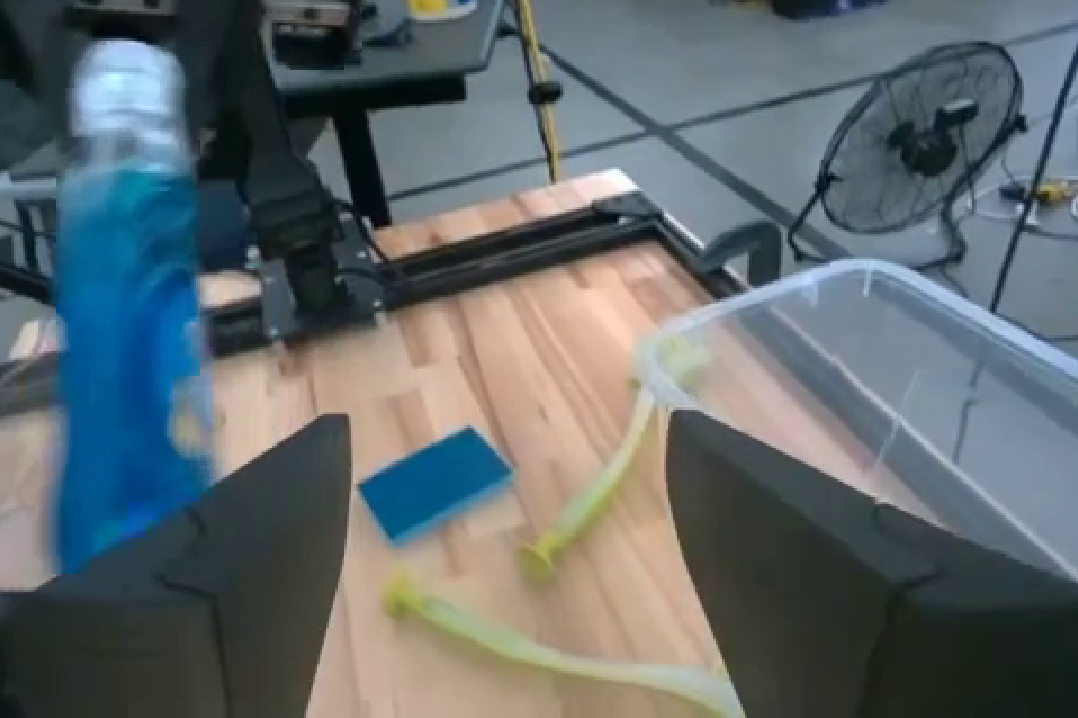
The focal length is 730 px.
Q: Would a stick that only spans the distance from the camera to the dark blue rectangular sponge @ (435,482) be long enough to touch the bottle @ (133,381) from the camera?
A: yes
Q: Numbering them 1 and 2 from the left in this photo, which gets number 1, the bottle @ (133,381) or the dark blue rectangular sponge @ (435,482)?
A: the bottle
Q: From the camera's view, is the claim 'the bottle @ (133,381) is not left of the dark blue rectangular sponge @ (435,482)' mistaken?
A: yes
